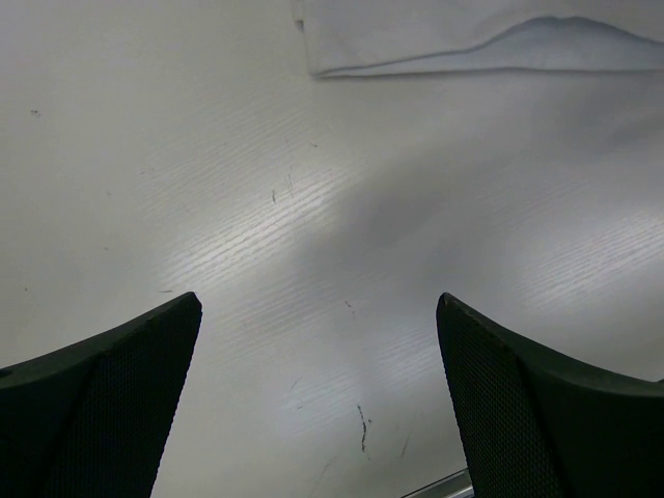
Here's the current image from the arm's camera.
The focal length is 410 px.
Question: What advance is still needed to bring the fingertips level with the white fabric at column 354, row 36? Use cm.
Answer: The forward distance from the fingertips along the gripper's axis to the white fabric at column 354, row 36 is 22.8 centimeters.

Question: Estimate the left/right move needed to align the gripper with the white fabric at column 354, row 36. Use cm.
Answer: I need to move sideways to line up with the white fabric at column 354, row 36, and the move is 2.0 centimeters to the right.

